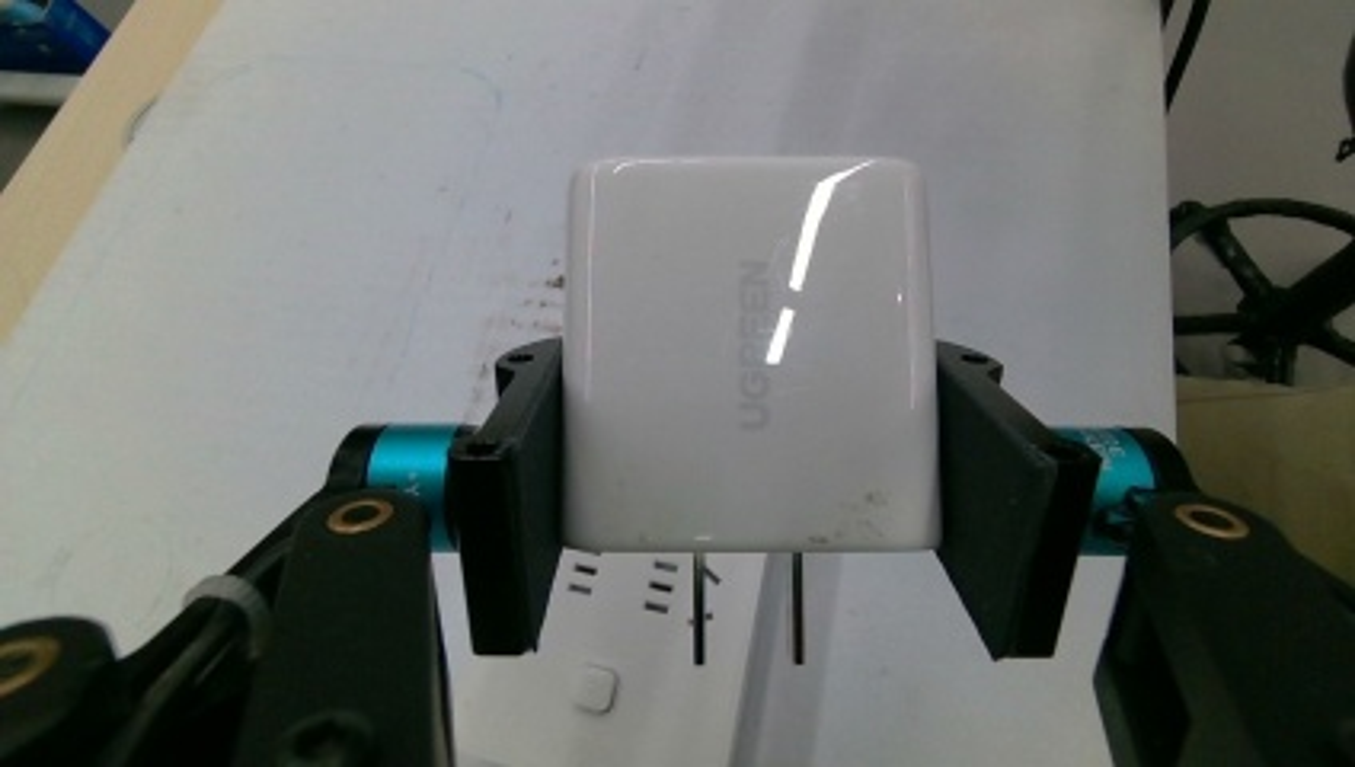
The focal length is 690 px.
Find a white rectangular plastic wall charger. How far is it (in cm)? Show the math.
Position in the image: (749, 353)
Opposite edges: (751, 161), (751, 548)
Size in the image = 548 − 161 = 387 px
Physical size ≈ 5.1 cm
Distance from the camera = focal length × physical size / size in the image = 690 × 5.1 / 387 = 9.1 cm
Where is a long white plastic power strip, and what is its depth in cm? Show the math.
Position in the image: (605, 701)
Opposite edges: (474, 658), (749, 658)
Size in the image = 749 − 474 = 275 px
Physical size ≈ 8.3 cm
Distance from the camera = focal length × physical size / size in the image = 690 × 8.3 / 275 = 20.8 cm
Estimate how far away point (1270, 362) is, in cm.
78.9
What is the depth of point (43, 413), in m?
0.311
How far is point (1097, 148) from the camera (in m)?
0.300
